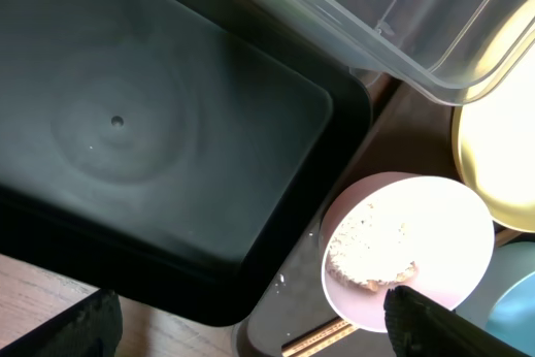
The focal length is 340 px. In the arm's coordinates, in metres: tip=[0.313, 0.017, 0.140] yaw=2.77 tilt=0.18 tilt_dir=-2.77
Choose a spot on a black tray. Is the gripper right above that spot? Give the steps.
Black tray: pixel (156, 200)
Where the gripper would land: (222, 164)
Gap right in the image ≈ -0.048 m
Gap up in the image ≈ -0.025 m
Image right, in the arm's axes = (cos(yaw), sin(yaw)) = (cos(2.77), sin(2.77)) = (-0.932, 0.363)
Image up, in the arm's axes = (-sin(yaw), cos(yaw)) = (-0.363, -0.932)
Move = gap right · image right + gap up · image up = -0.048 · (-0.932, 0.363) + (-0.025) · (-0.363, -0.932) = (0.054, 0.006) m
Target = tip + move = (0.313, 0.017) + (0.054, 0.006) = (0.367, 0.023) m
Distance to move = √(0.054² + 0.006²) = 0.054 m
Lined up (within 0.02 m)? 0.054 ≥ 0.02, so no
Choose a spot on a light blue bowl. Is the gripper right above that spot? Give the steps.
Light blue bowl: pixel (522, 303)
Where the gripper would land: (222, 164)
Gap right in the image ≈ 0.276 m
Gap up in the image ≈ -0.140 m
Image right, in the arm's axes = (cos(yaw), sin(yaw)) = (cos(2.77), sin(2.77)) = (-0.932, 0.363)
Image up, in the arm's axes = (-sin(yaw), cos(yaw)) = (-0.363, -0.932)
Move = gap right · image right + gap up · image up = 0.276 · (-0.932, 0.363) + (-0.140) · (-0.363, -0.932) = (-0.206, 0.231) m
Target = tip + move = (0.313, 0.017) + (-0.206, 0.231) = (0.107, 0.248) m
Distance to move = √((-0.206)² + 0.231²) = 0.310 m
Lined up (within 0.02 m)? 0.310 ≥ 0.02, so no
